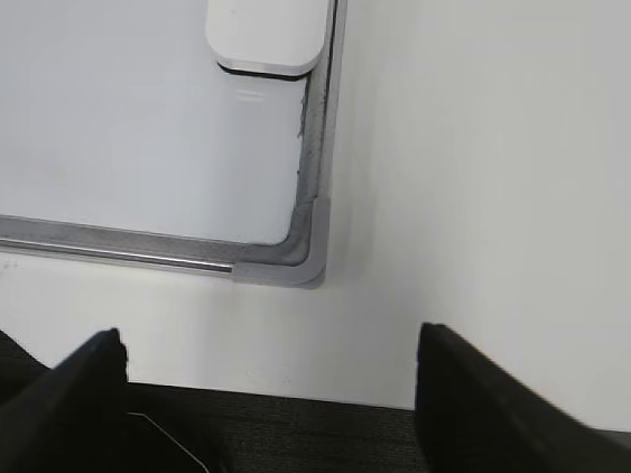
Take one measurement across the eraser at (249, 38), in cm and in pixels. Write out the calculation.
Real span ≈ 6.0 cm
Edge pixels: (206, 38), (324, 38)
Span in pixels = 324 - 206 = 118 px
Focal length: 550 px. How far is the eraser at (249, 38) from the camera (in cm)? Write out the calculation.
Distance from the camera = focal length × real span / span in pixels = 550 × 6.0 / 118 = 28.0 cm
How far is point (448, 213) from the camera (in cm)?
30.2
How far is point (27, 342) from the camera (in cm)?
28.3
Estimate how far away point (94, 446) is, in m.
0.10
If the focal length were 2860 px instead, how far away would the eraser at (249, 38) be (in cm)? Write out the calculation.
Distance from the camera = focal length × real span / span in pixels = 2860 × 6.0 / 118 = 145.4 cm
